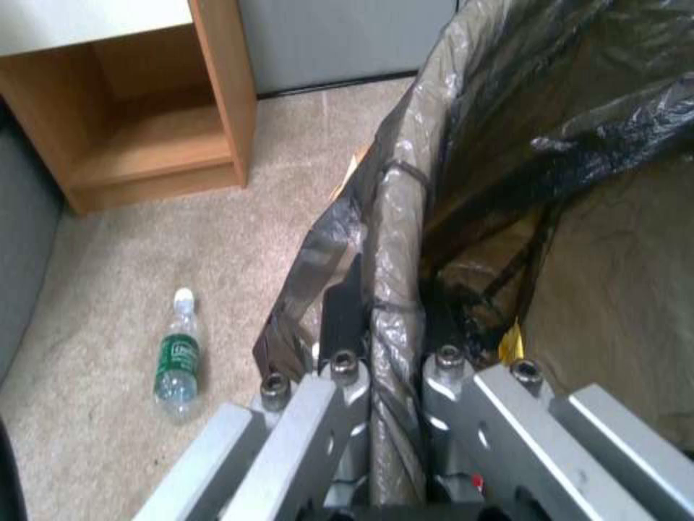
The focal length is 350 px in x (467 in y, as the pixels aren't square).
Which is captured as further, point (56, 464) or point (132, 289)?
point (132, 289)

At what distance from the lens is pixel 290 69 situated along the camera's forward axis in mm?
1008

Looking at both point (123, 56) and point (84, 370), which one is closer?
point (84, 370)

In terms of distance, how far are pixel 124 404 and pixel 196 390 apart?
12.1 cm

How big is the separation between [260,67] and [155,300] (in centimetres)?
57.6

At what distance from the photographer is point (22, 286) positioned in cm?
67.8

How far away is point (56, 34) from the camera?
61.7 cm

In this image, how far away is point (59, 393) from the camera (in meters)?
0.595

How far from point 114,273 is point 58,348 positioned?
0.459 feet

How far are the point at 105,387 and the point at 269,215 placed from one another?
0.375 meters

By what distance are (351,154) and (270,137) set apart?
0.230 m

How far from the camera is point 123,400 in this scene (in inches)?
22.73

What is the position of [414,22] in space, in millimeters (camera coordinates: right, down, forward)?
(182, -483, 958)

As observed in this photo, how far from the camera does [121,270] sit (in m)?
0.731

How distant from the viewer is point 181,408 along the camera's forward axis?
0.559 metres

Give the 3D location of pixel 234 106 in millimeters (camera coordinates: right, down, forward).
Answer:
(-255, -266, 808)

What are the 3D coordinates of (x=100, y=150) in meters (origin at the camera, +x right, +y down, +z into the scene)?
(-0.593, -0.201, 0.854)

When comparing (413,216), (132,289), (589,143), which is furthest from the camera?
(132,289)

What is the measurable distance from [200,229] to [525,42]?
745 mm

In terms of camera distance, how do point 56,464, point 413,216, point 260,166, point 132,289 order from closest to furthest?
point 413,216 < point 56,464 < point 132,289 < point 260,166

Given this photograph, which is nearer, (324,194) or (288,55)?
(324,194)

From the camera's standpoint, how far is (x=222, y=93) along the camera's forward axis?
731mm

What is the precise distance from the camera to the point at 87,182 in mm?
802
